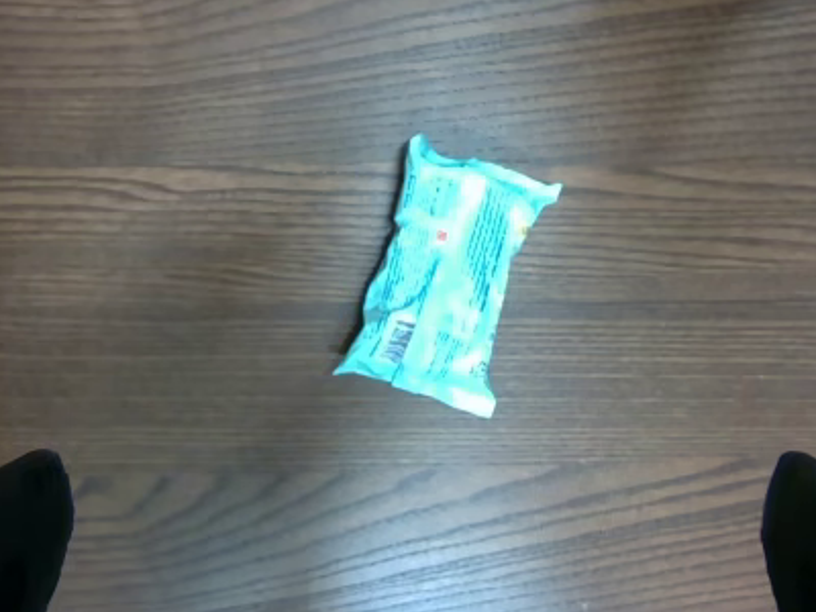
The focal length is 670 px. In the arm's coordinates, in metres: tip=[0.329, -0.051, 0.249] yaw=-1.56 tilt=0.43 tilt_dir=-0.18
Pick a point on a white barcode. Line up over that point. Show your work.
White barcode: pixel (400, 333)
Spot straight below the gripper: (361, 306)
Gap right in the picture ≈ 0.019 m
Gap up in the picture ≈ -0.012 m
Picture right, in the arm's axes = (cos(yaw), sin(yaw)) = (cos(-1.56), sin(-1.56)) = (0.011, -1.000)
Picture up, in the arm's axes = (-sin(yaw), cos(yaw)) = (1.000, 0.011)
Move = gap right * picture right + gap up * picture up = 0.019 * (0.011, -1.000) + (-0.012) * (1.000, 0.011) = (-0.012, -0.019) m
New position = tip + move = (0.329, -0.051) + (-0.012, -0.019) = (0.317, -0.070) m
Length of the move = sqrt((-0.012)^2 + (-0.019)^2) = 0.022 m
Lined up already (within 0.02 m)? 0.022 >= 0.02, so no
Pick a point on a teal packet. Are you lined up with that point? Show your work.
Teal packet: pixel (470, 209)
Spot straight below the gripper: (361, 306)
Gap right in the picture ≈ 0.052 m
Gap up in the picture ≈ 0.049 m
Picture right, in the arm's axes = (cos(yaw), sin(yaw)) = (cos(-1.56), sin(-1.56)) = (0.011, -1.000)
Picture up, in the arm's axes = (-sin(yaw), cos(yaw)) = (1.000, 0.011)
Move = gap right * picture right + gap up * picture up = 0.052 * (0.011, -1.000) + 0.049 * (1.000, 0.011) = (0.050, -0.051) m
New position = tip + move = (0.329, -0.051) + (0.050, -0.051) = (0.379, -0.102) m
Length of the move = sqrt(0.050^2 + (-0.051)^2) = 0.071 m
Lined up (within 0.02 m)? 0.071 >= 0.02, so no
